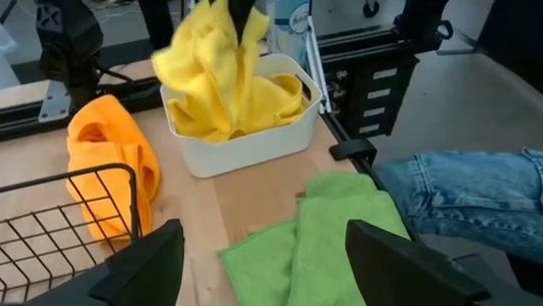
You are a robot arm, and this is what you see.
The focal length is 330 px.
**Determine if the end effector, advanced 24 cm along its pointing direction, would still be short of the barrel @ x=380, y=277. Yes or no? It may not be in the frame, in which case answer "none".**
none

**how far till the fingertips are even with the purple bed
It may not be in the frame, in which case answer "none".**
none

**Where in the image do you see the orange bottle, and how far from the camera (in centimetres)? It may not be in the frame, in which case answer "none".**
none

